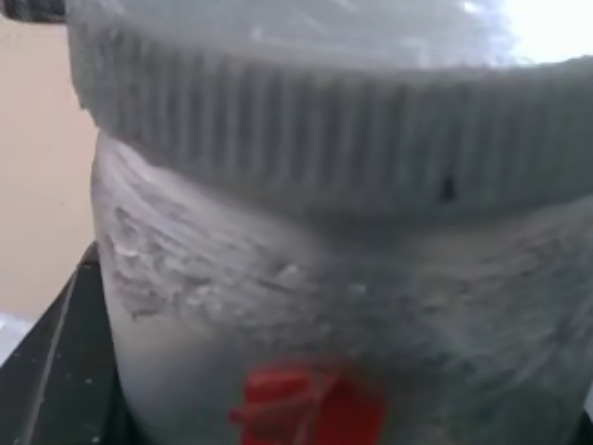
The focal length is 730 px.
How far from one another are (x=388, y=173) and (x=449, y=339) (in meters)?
0.014

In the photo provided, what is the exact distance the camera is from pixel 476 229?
56mm

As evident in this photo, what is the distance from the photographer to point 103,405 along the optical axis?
0.060 meters

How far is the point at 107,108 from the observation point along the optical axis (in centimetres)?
5.5

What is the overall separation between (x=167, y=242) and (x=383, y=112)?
0.019 metres

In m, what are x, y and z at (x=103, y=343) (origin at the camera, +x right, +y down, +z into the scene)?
(-0.018, 0.011, 0.066)

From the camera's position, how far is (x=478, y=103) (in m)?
0.051

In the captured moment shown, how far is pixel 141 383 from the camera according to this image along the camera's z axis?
60 mm

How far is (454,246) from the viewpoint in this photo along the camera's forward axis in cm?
5.6

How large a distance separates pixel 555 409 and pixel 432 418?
0.012 metres

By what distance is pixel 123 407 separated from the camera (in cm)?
6.3

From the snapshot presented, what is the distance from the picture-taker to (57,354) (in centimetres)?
6.5

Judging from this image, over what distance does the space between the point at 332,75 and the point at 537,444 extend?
3.6 cm

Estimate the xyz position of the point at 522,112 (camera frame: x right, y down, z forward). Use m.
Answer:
(0.016, -0.008, 0.052)

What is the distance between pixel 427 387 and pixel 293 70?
0.087 ft

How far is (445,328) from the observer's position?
0.057m

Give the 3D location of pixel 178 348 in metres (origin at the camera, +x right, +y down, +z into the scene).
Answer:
(-0.009, 0.010, 0.057)
